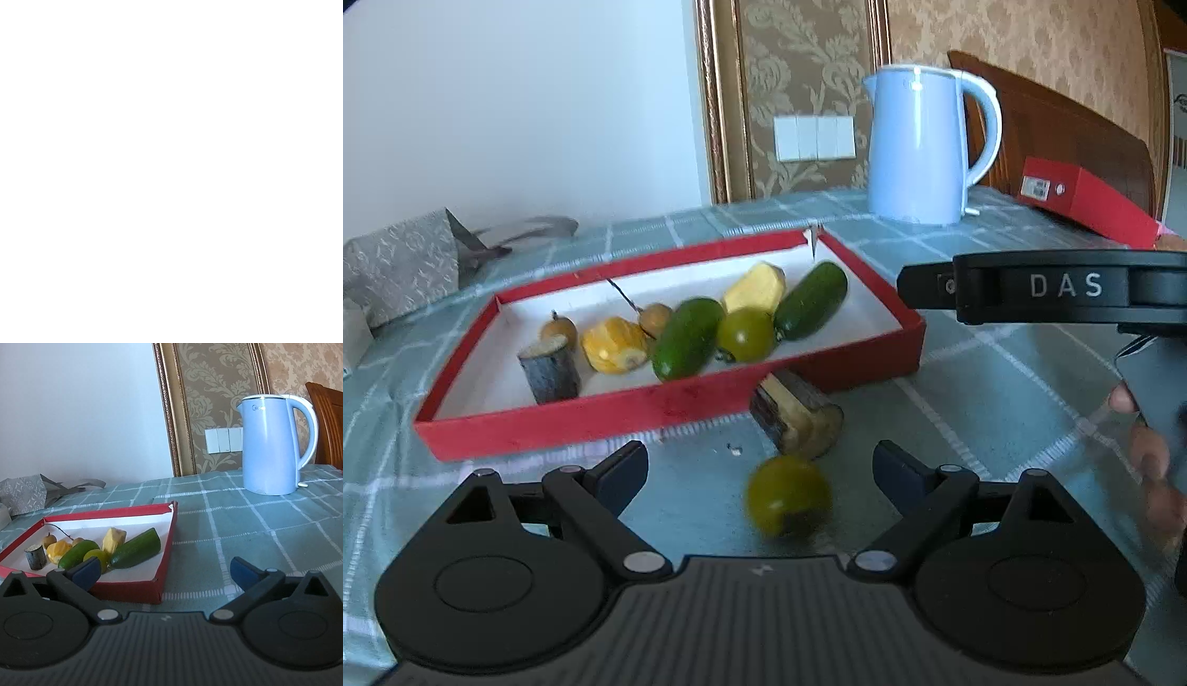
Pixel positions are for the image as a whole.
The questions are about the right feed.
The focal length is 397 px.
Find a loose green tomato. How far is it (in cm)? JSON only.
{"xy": [789, 496], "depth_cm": 13.7}
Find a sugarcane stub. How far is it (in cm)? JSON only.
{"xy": [550, 369], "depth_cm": 21.2}
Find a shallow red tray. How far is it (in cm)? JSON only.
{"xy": [671, 407], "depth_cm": 19.6}
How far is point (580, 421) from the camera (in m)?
0.19
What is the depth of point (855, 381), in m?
0.22
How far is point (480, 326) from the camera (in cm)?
27.2
